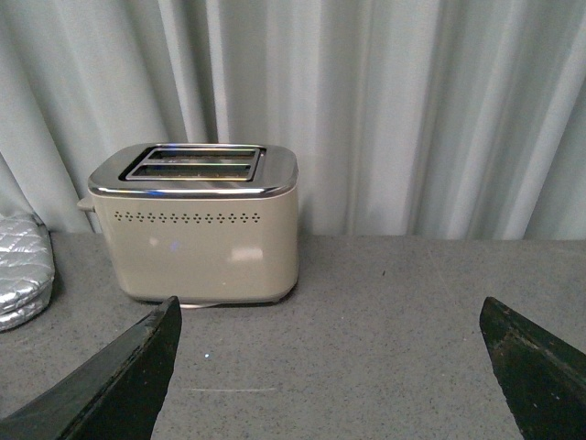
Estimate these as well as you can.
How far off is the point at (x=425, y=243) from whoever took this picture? The point at (x=425, y=243) lies at roughly 643 mm from the camera.
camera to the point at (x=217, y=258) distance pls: The camera's distance to the point at (x=217, y=258) comes out to 450 mm.
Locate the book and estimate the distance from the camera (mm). The camera can't see the book from here.
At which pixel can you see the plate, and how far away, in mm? I can't spot any plate.
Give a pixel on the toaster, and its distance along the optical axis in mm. (x=205, y=233), 429 mm
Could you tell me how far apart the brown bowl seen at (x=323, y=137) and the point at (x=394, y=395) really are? I can't see the brown bowl here.
